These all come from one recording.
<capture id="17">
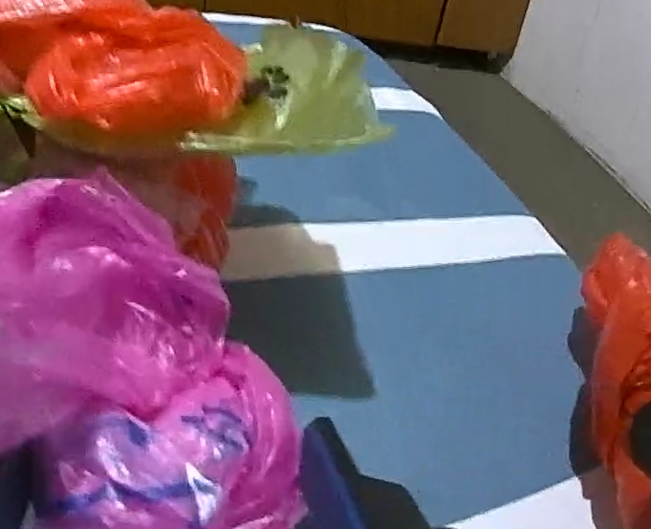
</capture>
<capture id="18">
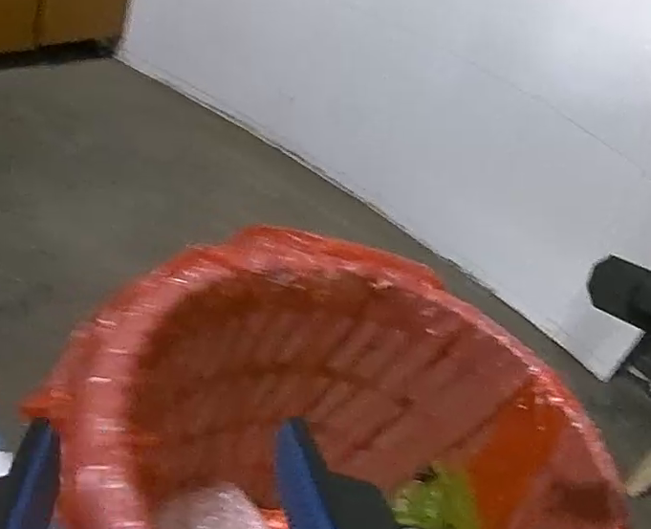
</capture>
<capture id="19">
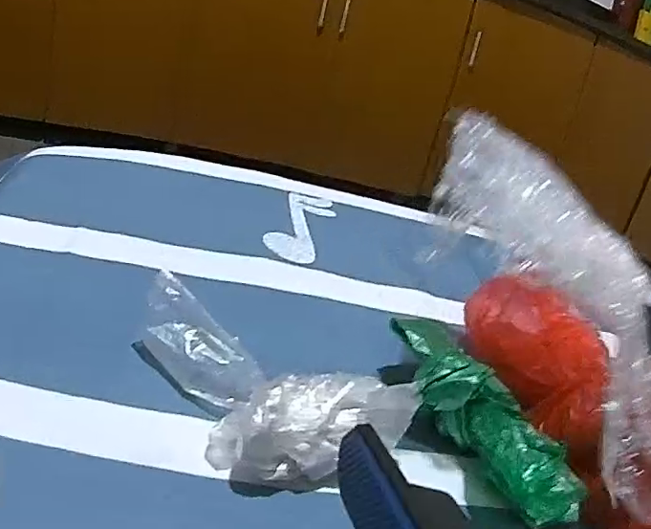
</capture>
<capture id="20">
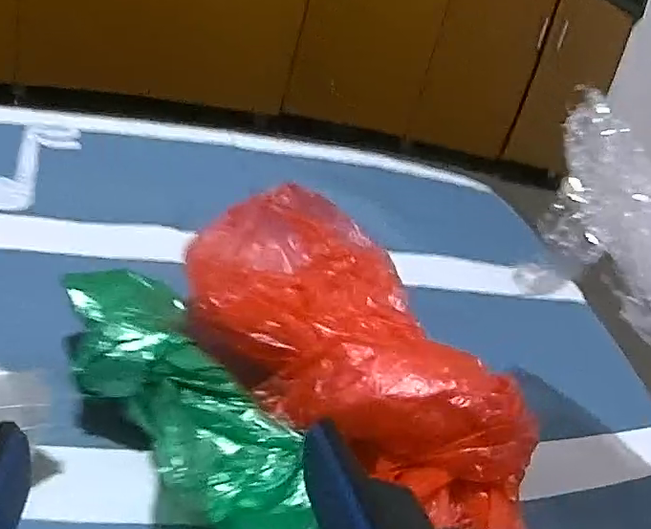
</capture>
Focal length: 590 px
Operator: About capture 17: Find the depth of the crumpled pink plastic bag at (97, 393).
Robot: 94 mm
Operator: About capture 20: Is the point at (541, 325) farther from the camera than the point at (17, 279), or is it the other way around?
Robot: the point at (541, 325)
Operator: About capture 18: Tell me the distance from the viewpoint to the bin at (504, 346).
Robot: 347 mm
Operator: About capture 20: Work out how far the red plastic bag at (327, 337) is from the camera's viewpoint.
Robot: 201 mm
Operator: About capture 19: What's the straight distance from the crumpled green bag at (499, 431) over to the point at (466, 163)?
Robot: 109 mm
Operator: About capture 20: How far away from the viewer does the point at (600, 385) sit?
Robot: 298 mm
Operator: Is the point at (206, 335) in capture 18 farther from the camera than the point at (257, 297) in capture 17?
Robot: yep
